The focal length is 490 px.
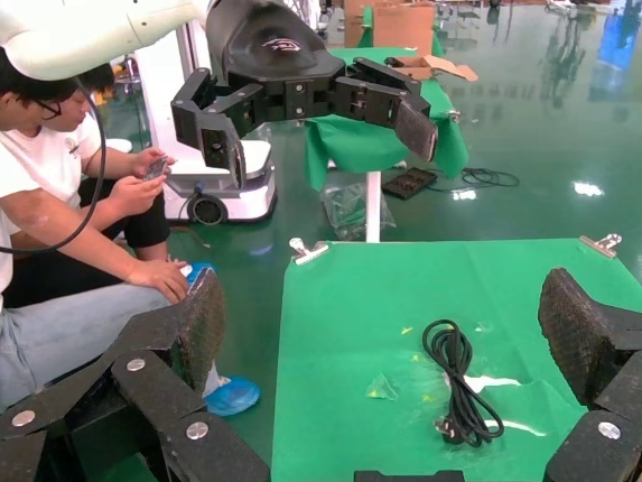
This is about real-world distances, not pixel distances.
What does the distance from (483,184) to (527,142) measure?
0.723 metres

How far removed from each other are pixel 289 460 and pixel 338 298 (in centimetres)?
31.6

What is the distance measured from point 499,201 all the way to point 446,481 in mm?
2819

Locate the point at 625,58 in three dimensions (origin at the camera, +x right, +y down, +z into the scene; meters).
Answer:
(3.108, -1.859, 4.812)

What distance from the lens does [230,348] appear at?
1985mm

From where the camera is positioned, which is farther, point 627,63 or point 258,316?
point 627,63

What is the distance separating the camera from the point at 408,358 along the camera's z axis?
0.724m

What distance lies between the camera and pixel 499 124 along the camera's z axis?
3600mm

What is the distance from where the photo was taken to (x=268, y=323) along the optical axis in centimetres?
210.8

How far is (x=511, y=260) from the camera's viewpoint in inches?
36.20

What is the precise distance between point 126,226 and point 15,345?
2.954 ft

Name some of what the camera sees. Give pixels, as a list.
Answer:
- power cord (462, 380)

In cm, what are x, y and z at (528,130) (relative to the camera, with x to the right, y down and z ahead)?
(151.8, -80.7, 350.0)

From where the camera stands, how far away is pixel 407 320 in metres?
0.794

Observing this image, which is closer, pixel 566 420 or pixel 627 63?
pixel 566 420

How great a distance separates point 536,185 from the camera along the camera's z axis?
9.310 feet

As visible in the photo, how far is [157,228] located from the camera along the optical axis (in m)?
1.975

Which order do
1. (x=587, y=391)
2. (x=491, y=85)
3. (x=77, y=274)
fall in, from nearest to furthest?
(x=587, y=391)
(x=77, y=274)
(x=491, y=85)
